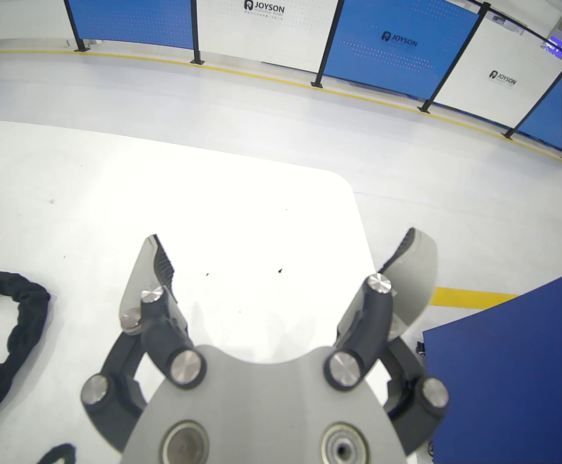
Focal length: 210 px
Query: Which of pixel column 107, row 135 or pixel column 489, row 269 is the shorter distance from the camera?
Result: pixel column 107, row 135
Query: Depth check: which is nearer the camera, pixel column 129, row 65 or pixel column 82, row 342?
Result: pixel column 82, row 342
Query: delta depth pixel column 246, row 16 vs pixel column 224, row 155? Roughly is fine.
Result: ~1.62 m
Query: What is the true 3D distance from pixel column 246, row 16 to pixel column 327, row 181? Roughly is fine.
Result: ~2.60 m
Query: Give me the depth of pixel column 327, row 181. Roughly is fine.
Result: ~0.41 m
